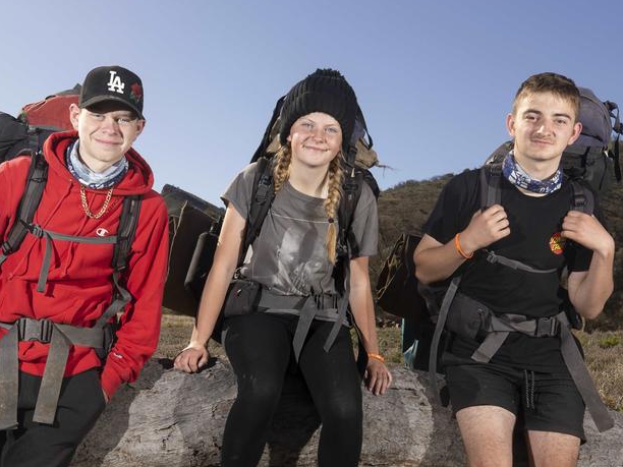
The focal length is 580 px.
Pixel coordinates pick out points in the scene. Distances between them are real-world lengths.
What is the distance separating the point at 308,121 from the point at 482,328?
1.94m

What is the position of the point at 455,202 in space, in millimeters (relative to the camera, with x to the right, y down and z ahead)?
(1052, -223, 4205)

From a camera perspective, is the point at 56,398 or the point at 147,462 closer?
the point at 56,398

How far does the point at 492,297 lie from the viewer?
162 inches

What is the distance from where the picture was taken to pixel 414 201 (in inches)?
2241

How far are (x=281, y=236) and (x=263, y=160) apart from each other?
607mm

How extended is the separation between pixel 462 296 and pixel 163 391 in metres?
2.32

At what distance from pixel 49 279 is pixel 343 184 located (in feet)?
6.79

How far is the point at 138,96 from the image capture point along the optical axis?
12.4 ft

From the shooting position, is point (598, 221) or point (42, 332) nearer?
point (42, 332)

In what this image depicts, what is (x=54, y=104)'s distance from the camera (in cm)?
541

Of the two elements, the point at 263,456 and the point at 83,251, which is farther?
the point at 263,456

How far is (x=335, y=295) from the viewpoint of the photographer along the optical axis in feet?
13.7

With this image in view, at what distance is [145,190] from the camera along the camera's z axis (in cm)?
369

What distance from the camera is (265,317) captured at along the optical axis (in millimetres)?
3895

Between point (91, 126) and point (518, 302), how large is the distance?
312 centimetres

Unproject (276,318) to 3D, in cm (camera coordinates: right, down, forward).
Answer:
(-24, 59, 395)

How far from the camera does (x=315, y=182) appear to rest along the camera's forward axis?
14.0 ft

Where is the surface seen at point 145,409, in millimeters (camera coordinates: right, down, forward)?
(-1216, 1288, 4199)

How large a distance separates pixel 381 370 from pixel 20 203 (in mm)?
2655

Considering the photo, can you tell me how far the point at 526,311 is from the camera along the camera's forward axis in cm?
409
